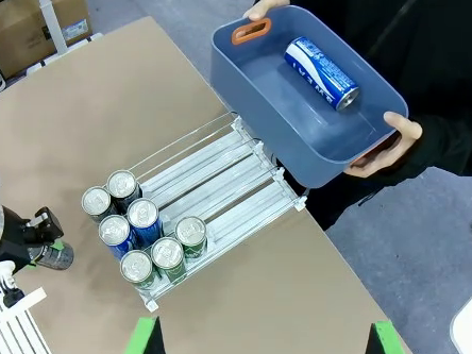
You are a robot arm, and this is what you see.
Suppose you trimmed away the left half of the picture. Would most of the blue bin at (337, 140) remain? Yes
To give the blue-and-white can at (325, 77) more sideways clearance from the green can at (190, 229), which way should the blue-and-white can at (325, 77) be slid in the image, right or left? Right
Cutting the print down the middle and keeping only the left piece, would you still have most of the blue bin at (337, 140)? No
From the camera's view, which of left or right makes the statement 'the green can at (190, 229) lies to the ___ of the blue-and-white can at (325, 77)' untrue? Right
